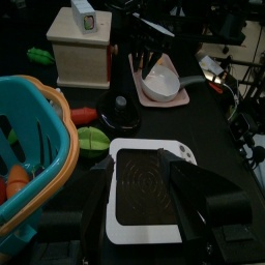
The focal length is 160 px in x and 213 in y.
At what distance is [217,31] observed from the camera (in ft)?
2.383

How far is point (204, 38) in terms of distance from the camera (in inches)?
29.16

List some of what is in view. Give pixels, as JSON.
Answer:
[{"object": "white slab", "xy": [145, 186]}, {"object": "teal basket", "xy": [43, 155]}]
